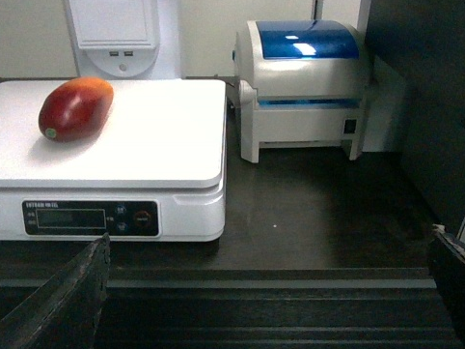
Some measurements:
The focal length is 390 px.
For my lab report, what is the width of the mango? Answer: 0.069 m
